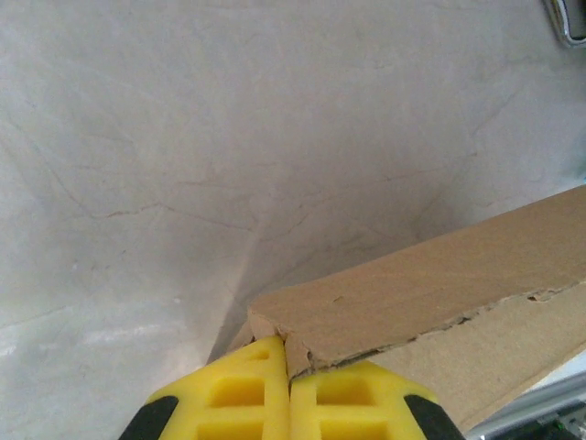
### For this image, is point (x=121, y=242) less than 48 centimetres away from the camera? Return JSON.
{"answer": true}

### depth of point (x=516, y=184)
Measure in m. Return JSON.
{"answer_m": 0.343}

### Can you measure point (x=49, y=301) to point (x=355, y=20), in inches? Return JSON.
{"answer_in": 9.8}

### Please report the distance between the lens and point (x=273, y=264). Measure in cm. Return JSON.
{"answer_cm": 24.7}

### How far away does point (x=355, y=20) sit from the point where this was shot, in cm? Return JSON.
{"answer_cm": 23.3}

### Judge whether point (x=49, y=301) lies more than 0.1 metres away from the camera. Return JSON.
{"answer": true}

